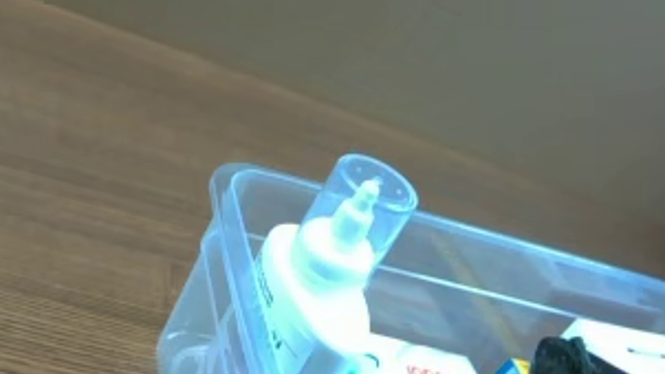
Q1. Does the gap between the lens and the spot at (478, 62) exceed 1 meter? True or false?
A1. False

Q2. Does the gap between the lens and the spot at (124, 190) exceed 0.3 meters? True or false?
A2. True

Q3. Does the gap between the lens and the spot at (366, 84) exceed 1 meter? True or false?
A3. False

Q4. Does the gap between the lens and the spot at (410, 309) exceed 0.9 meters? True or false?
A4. False

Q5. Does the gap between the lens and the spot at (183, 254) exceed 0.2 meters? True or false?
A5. True

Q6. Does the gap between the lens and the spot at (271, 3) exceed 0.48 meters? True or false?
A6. True

